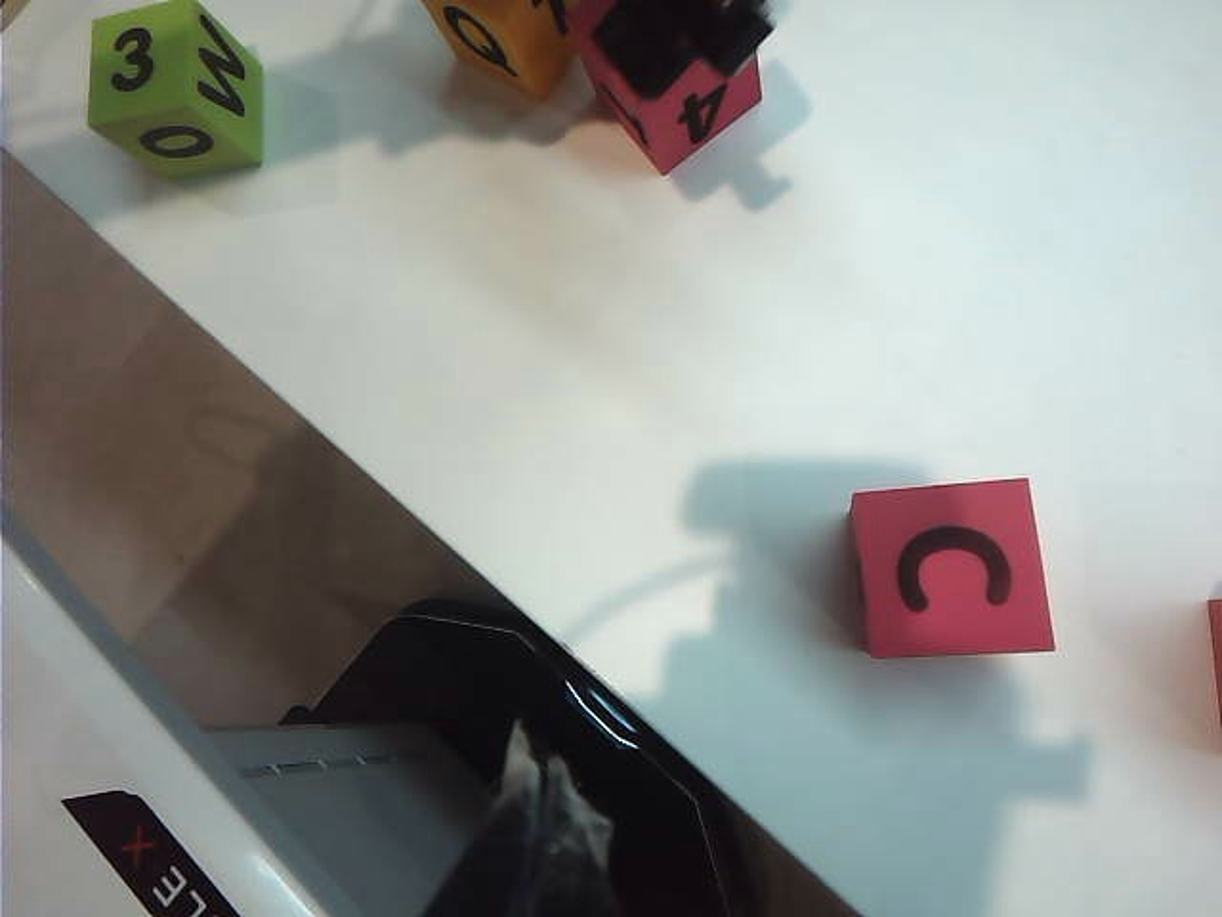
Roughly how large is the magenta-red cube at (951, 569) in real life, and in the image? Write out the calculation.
True size ≈ 4.9 cm
Edges: (944, 486), (958, 652)
Size in the image = √((958 − 944)² + (652 − 486)²) = 167 px
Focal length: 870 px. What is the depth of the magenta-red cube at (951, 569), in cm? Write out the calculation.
Distance from the camera = focal length × true size ÷ size in the image = 870 × 4.9 ÷ 167 = 25.5 cm
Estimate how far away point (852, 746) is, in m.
0.305
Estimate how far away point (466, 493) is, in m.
0.353
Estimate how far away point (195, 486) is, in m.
1.234
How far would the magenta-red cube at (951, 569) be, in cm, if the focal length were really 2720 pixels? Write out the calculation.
Distance from the camera = focal length × true size ÷ size in the image = 2720 × 4.9 ÷ 167 = 79.8 cm
